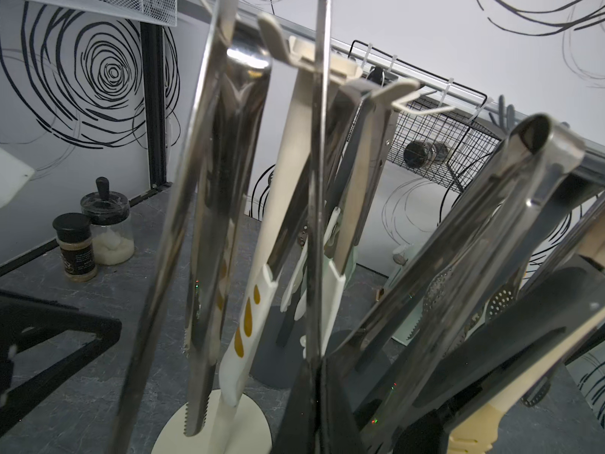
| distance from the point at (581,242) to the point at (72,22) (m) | 0.70 |
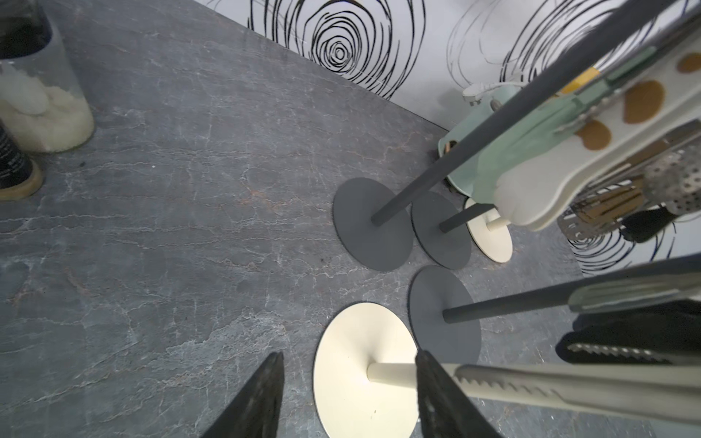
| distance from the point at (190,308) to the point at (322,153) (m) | 0.25 |
